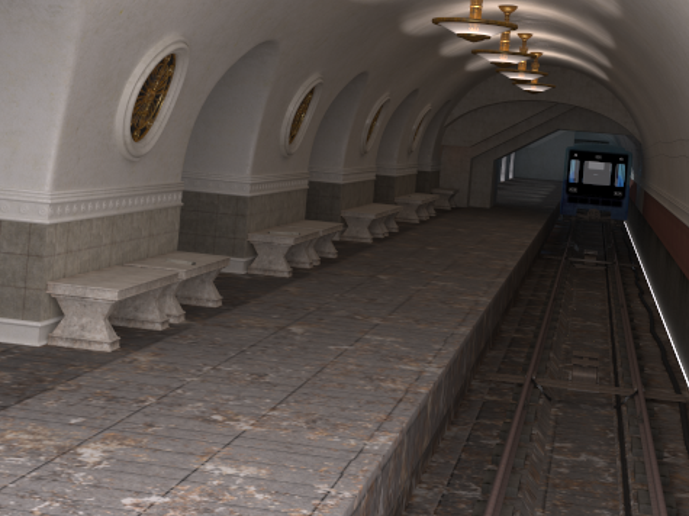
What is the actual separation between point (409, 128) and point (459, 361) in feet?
54.8

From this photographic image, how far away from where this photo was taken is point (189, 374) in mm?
9730

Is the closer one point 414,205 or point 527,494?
point 527,494

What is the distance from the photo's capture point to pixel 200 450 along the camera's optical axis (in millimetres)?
7602

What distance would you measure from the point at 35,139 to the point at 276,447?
3780 mm

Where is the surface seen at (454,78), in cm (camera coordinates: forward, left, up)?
(2935, -254, 412)

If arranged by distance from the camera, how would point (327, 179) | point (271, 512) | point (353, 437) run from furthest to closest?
point (327, 179), point (353, 437), point (271, 512)

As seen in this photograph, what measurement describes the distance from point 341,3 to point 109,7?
19.0 feet

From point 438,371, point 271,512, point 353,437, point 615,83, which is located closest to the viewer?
point 271,512

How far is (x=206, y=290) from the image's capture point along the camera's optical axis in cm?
1324

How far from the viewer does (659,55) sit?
14.8 meters

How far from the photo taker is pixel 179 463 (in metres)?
7.29

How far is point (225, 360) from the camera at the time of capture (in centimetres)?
1042

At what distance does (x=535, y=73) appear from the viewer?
2377 cm

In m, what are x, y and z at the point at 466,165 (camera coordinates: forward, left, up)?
(35.75, -3.40, 2.57)

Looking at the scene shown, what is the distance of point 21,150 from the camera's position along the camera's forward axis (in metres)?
10.3

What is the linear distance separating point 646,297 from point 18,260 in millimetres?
18296

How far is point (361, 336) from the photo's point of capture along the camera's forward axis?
12.1 m

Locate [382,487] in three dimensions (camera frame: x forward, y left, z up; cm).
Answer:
(787, -23, -137)

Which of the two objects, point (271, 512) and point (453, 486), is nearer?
point (271, 512)

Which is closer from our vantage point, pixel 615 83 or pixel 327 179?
pixel 327 179

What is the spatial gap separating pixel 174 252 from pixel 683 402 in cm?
631

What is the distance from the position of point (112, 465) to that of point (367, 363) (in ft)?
13.0
